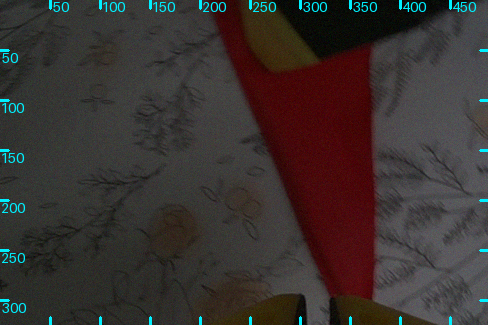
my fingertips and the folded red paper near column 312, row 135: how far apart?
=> About 0.081 meters
